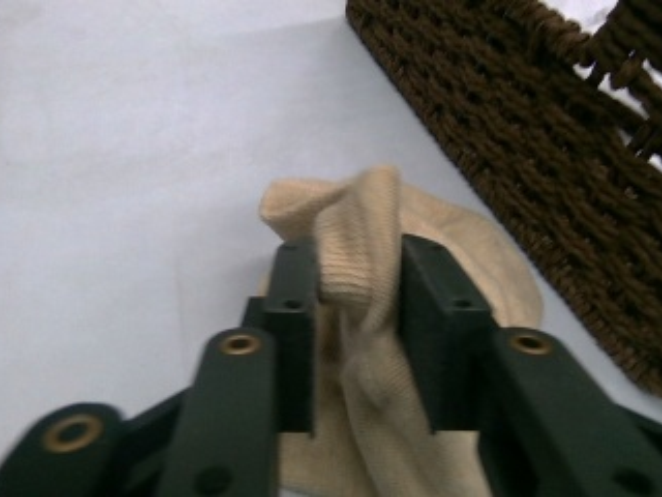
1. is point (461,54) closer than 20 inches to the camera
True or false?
true
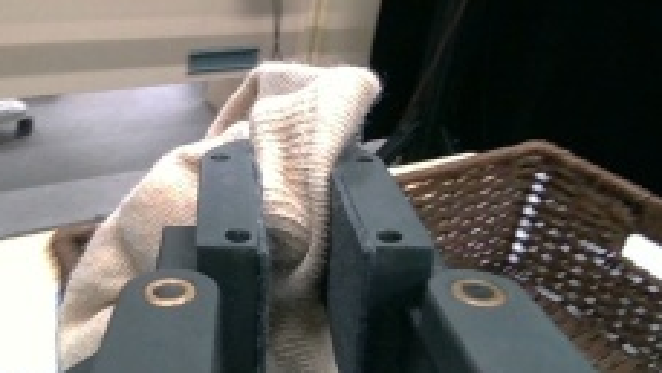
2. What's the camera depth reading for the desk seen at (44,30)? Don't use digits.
fifty-three inches
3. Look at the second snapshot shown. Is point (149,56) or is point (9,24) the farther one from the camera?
point (149,56)
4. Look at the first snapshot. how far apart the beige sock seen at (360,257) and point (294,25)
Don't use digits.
eight inches
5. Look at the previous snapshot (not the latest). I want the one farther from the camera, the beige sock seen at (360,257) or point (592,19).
point (592,19)
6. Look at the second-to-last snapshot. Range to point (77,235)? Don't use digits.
seven inches
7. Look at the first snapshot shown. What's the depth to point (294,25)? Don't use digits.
eleven inches
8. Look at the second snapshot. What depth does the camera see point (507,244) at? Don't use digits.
twenty-one inches
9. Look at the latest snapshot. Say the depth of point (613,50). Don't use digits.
fifty-five inches
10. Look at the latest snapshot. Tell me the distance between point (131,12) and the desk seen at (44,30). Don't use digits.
eight inches
